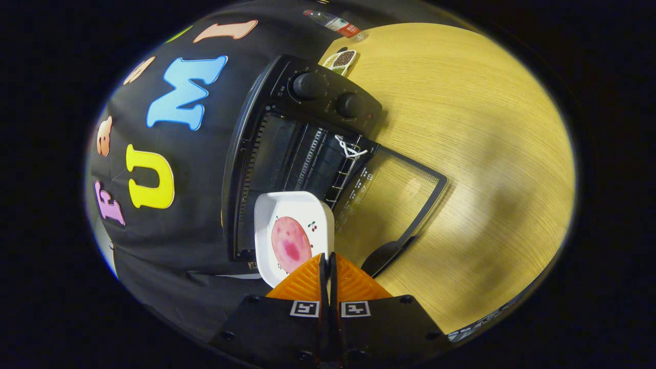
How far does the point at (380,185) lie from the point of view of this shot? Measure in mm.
228 mm
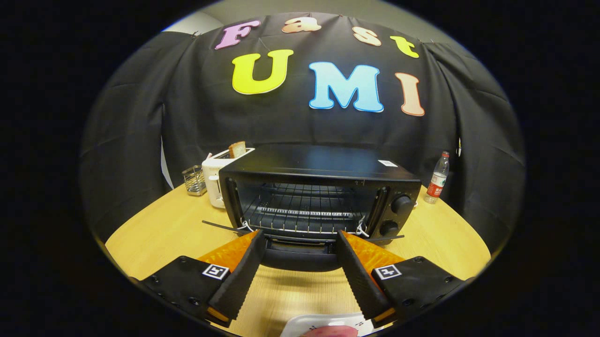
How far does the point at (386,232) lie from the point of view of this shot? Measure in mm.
232 mm
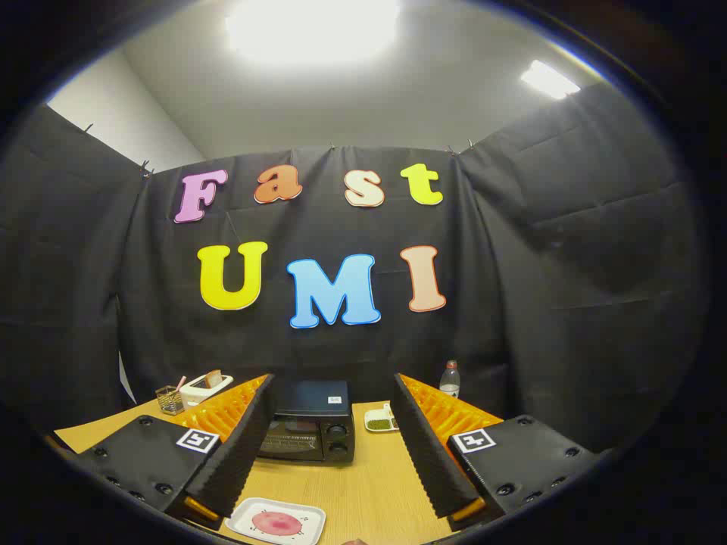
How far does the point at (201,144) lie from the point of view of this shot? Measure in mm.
2411 mm
